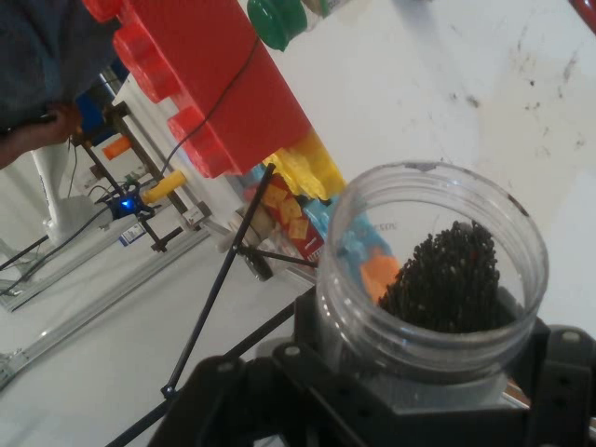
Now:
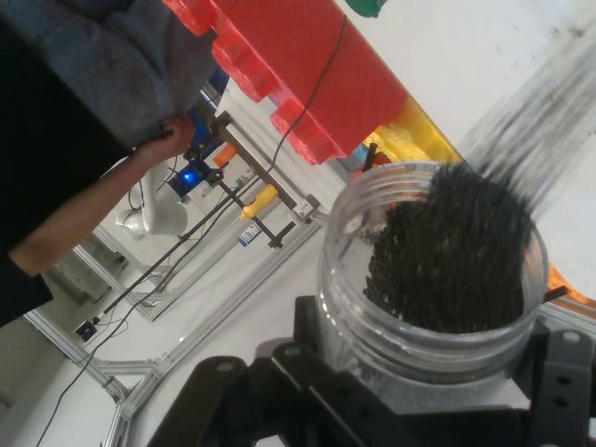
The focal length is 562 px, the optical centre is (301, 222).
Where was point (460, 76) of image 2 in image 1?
[360, 120]
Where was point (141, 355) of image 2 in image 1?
out of view
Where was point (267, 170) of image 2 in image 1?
[161, 170]
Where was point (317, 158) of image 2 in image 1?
[211, 172]
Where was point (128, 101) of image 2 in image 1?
[9, 77]
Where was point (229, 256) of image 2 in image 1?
[107, 253]
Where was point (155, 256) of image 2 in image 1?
[25, 241]
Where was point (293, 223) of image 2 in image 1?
[181, 229]
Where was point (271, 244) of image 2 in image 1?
[154, 247]
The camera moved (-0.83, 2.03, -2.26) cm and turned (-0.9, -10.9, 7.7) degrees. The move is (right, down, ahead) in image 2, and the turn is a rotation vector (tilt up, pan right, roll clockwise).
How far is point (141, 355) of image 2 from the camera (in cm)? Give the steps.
Same point in image 1: out of view, so can't triangulate
Depth ≈ 369.8 cm
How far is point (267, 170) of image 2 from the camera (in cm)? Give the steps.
Same point in image 1: (161, 170)
Lens distortion: small
Corrected for the turn = (161, 170) rotated by (0.9, 10.9, -7.7) degrees = (264, 174)
Shift in y = 174 - 170 = 4 px, too small to triangulate
Depth ≈ 254.1 cm
